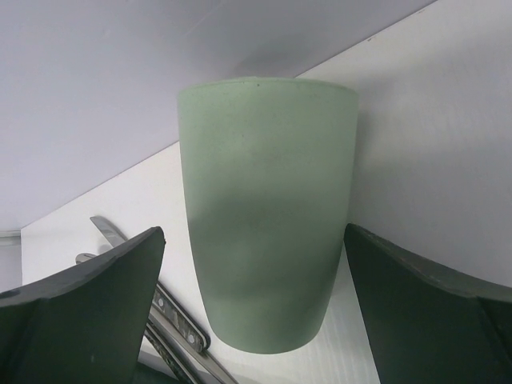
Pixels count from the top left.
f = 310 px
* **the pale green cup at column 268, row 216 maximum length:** 10.3 cm
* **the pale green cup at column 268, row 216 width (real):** 6.4 cm
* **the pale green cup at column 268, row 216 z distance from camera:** 10.8 cm
